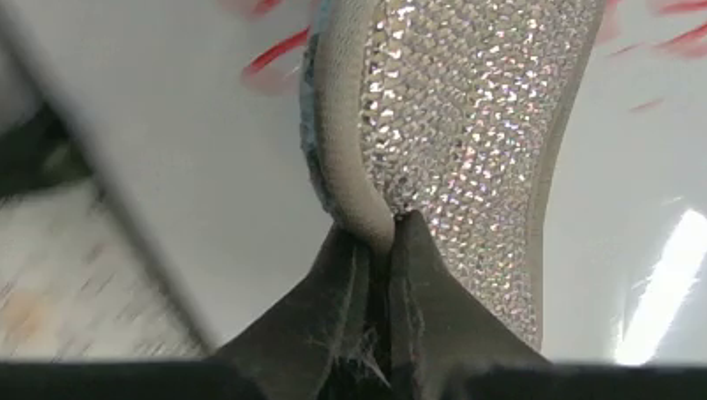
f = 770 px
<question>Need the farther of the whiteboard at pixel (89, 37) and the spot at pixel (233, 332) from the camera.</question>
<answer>the spot at pixel (233, 332)</answer>
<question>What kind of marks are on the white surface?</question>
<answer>Smudged red streaks</answer>
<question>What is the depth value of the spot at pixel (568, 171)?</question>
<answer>about 22.1cm</answer>
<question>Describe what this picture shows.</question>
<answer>A dark two-fingered gripper pinches the edge of a curved item with a sparkly, bumpy face and a grey-beige border, over a glossy white surface with red marks.</answer>
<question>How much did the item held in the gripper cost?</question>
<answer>Can't tell from the photo</answer>
